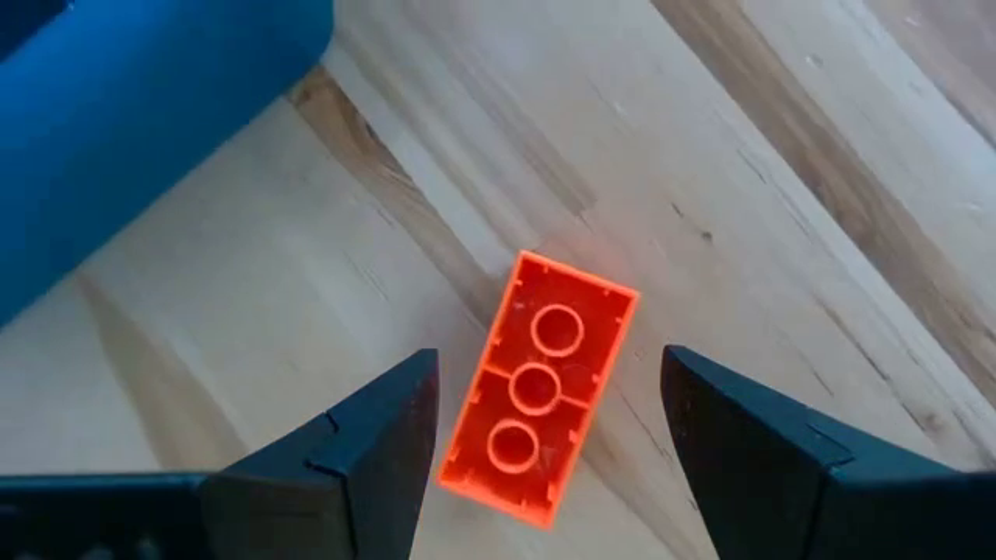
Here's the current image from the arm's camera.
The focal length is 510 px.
Operator: What about the orange block at column 562, row 324, within 5.3 centimetres of the jaw tips?
Robot: yes
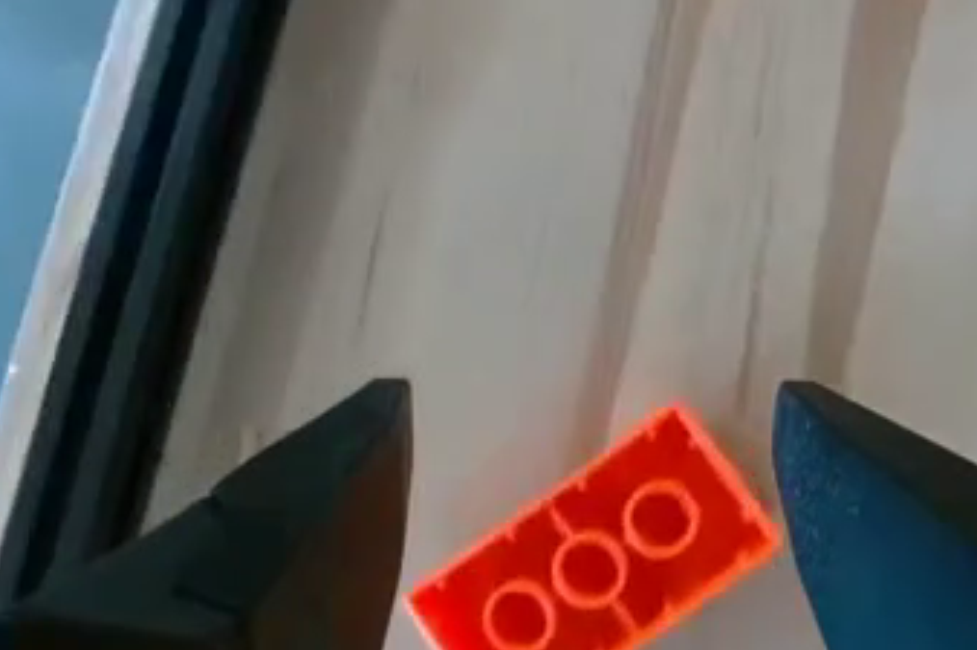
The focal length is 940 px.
Operator: What about the orange-red block at column 648, row 530, within 3 centimetres of the jaw tips?
Robot: no
